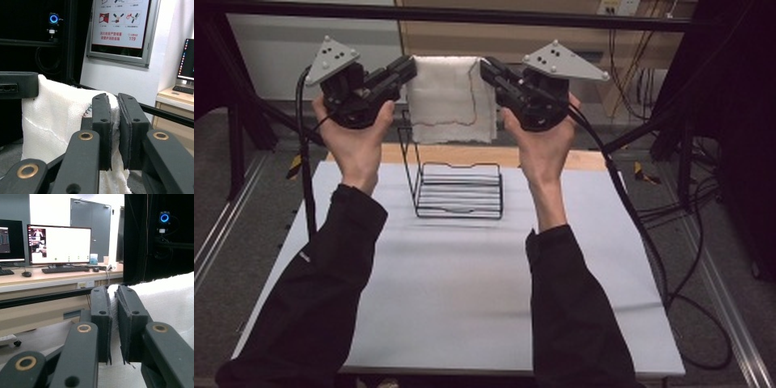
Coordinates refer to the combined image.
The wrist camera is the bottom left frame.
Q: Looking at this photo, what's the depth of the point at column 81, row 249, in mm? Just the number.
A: 1781
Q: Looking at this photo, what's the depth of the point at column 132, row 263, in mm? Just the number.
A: 1436
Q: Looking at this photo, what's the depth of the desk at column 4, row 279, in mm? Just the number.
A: 1254
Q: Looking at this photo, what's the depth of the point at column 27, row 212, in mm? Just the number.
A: 1708
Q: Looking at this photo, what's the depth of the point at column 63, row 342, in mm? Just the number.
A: 1805
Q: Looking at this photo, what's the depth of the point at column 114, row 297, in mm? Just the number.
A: 108
